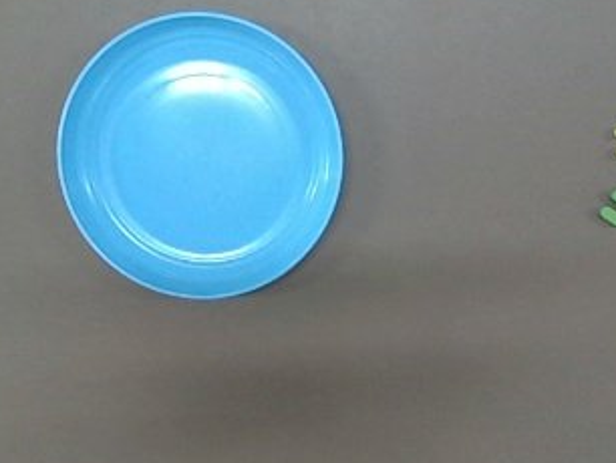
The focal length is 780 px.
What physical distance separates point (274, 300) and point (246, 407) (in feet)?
0.283

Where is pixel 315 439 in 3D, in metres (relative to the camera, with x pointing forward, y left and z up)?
(0.595, -0.005, -0.159)

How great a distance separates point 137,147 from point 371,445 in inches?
11.13

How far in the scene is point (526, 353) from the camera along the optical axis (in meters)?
0.581

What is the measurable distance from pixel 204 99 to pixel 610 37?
11.32 inches

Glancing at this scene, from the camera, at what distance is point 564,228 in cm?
56.5

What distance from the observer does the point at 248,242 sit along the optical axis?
56.3cm

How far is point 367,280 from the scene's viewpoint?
574mm

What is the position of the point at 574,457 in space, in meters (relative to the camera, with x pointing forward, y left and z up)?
(0.593, -0.204, -0.174)

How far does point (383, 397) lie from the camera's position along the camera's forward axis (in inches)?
23.15

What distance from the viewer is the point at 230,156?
1.823 feet

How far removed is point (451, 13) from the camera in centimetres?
54.2

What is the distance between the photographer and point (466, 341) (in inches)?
22.83

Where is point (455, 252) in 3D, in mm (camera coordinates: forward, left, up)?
(569, -108, -16)

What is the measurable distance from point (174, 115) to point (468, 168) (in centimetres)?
21.2

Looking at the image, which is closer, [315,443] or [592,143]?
[592,143]

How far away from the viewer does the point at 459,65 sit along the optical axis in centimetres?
54.8

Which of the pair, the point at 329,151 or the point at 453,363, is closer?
the point at 329,151

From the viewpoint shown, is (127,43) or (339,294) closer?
(127,43)

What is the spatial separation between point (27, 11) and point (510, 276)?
0.394 metres

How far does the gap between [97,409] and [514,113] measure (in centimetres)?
38.0
